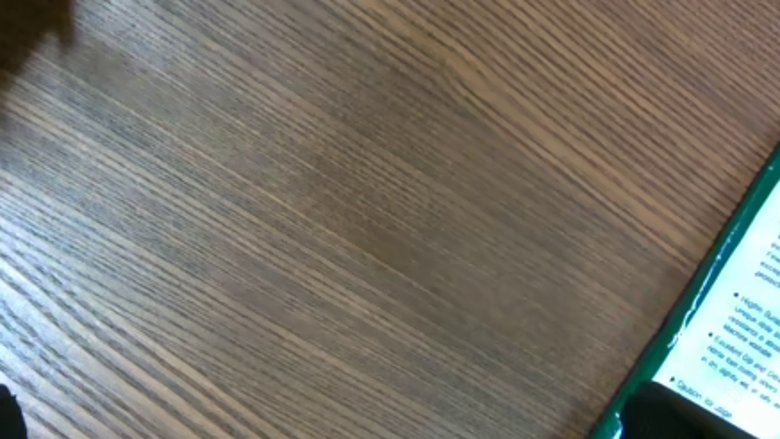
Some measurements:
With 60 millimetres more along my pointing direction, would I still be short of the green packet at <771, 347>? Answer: Yep.
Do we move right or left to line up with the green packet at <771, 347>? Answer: Right, that's it.
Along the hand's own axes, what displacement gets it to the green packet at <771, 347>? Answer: It's 142 millimetres right, 47 millimetres down and 75 millimetres forward.
